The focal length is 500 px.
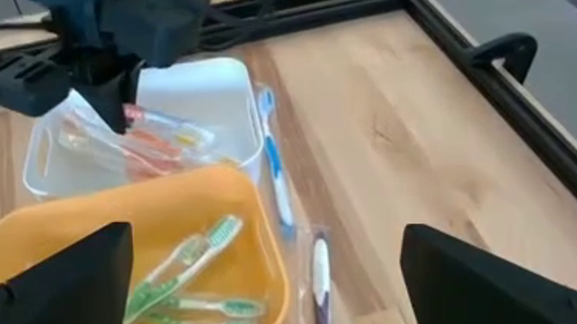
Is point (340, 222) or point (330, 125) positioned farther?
point (330, 125)

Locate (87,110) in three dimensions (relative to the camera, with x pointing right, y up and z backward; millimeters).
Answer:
(-192, 49, -456)

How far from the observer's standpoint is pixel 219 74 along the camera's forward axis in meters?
0.470

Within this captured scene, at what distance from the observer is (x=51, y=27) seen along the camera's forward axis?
328mm

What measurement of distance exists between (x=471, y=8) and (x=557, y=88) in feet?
1.823

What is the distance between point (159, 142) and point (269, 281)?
0.580 feet

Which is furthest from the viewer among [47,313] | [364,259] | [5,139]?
[5,139]

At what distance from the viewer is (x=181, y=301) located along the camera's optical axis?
376mm

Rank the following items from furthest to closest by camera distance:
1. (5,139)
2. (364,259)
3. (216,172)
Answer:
(5,139), (364,259), (216,172)

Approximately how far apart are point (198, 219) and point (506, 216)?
262 mm

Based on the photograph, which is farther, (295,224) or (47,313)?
(295,224)

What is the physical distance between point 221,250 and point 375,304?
4.95 inches

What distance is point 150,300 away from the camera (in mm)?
361

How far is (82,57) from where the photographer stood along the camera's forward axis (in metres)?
0.323

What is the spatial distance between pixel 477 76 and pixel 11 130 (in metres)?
0.514

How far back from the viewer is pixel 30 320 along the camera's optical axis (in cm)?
6.0

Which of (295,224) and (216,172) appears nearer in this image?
(216,172)

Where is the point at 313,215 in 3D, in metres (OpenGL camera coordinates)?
(0.021, -0.047, -0.453)

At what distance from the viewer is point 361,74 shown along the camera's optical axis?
0.583m

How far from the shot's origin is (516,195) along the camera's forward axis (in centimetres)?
46.8

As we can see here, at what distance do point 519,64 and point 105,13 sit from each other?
0.453 m

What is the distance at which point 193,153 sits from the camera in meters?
0.465

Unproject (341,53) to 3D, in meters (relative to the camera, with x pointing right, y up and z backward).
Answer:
(0.061, 0.130, -0.611)
